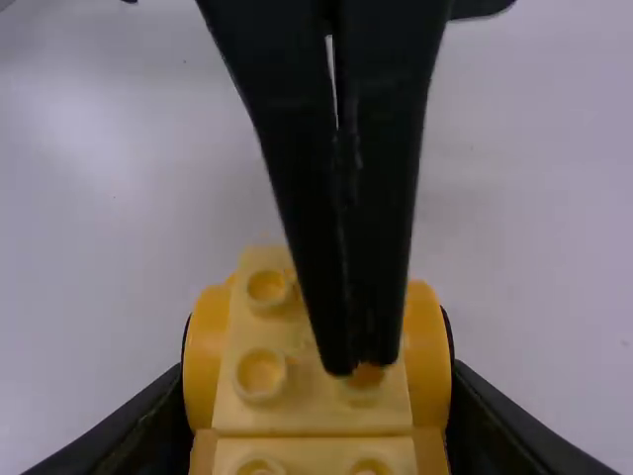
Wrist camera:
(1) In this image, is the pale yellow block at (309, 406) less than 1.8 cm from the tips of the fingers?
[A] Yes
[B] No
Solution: [B]
